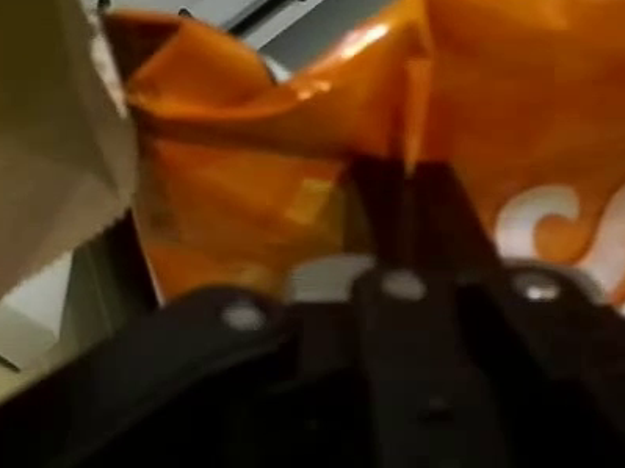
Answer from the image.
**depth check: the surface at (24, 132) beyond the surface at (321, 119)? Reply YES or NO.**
YES.

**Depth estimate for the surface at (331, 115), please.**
6.4 inches.

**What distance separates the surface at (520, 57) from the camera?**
6.3 inches.

